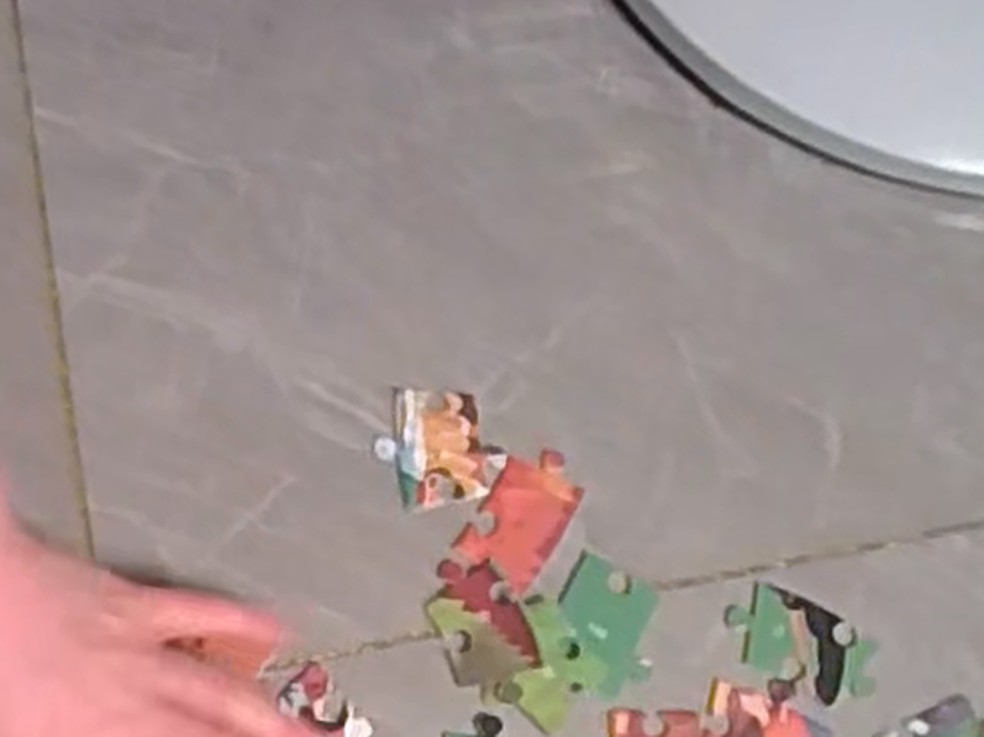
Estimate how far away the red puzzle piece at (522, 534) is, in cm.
51.2
